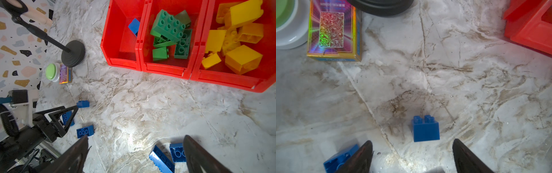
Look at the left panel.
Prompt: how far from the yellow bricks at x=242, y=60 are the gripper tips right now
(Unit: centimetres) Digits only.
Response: 23.4

